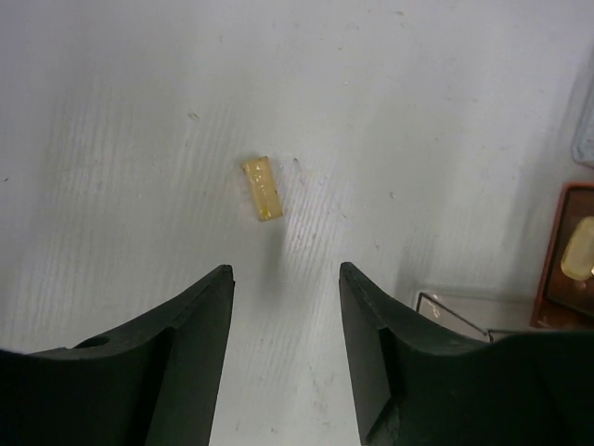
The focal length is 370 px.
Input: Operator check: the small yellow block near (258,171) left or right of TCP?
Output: left
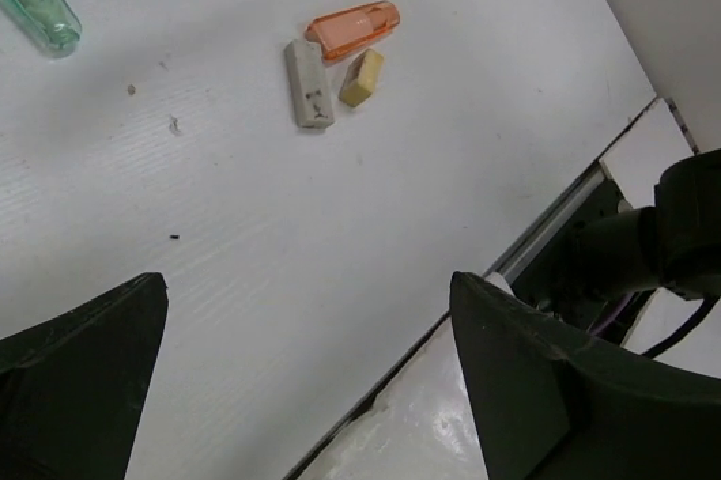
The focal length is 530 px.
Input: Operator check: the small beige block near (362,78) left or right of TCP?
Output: right
